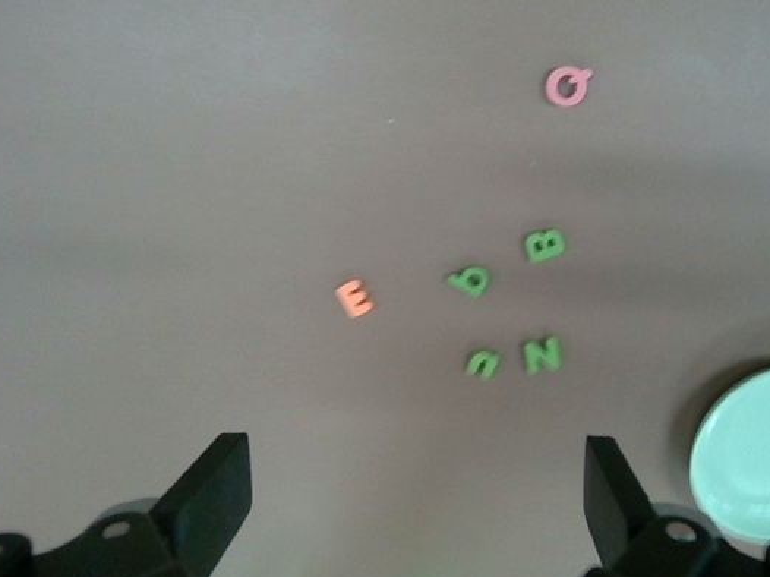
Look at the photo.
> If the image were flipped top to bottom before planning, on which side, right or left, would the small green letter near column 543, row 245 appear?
right
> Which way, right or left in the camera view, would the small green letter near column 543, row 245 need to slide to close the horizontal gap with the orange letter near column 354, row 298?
left
